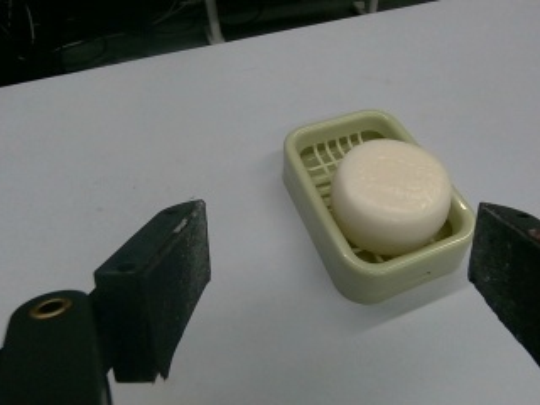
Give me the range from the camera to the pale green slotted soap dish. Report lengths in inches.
about 7.5 in
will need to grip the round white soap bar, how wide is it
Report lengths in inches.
about 2.5 in
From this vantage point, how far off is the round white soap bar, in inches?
about 7.5 in
